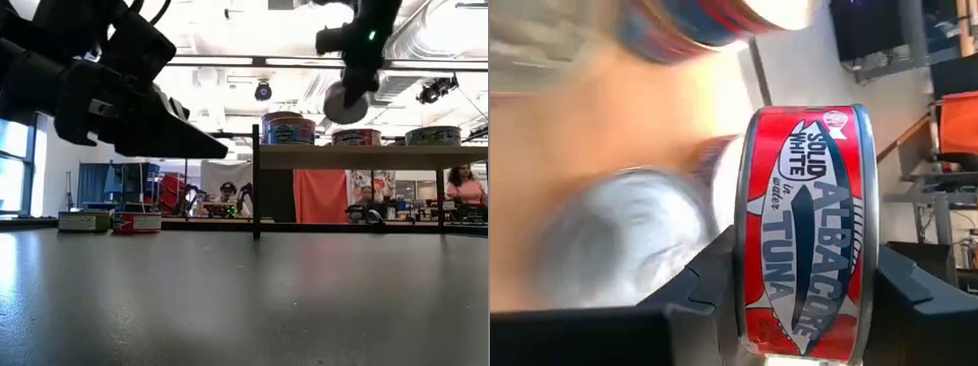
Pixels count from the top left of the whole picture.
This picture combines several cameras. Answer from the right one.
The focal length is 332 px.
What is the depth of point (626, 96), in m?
0.176
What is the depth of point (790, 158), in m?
0.081
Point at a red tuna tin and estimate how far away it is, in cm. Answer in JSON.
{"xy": [805, 229], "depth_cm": 7.6}
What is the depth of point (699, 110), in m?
0.215
